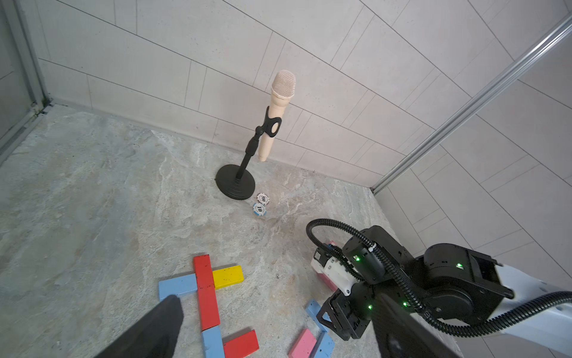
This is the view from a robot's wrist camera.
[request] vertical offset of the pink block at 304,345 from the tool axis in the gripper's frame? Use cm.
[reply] Down 34.7 centimetres.
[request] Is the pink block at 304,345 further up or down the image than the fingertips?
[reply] Down.
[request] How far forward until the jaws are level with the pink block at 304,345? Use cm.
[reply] 15.6 centimetres.
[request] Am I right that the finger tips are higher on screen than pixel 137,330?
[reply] Yes.
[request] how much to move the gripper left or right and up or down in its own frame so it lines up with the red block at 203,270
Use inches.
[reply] Left 5.6 inches, down 8.6 inches.
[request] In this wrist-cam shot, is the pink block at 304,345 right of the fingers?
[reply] Yes.
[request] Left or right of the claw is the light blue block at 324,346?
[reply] Right.
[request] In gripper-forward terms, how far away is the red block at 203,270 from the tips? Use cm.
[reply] 21.2 centimetres.
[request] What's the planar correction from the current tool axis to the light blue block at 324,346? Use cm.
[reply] Right 9.7 centimetres, down 37.0 centimetres.
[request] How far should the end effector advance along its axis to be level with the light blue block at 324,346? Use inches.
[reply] 6.5 inches.
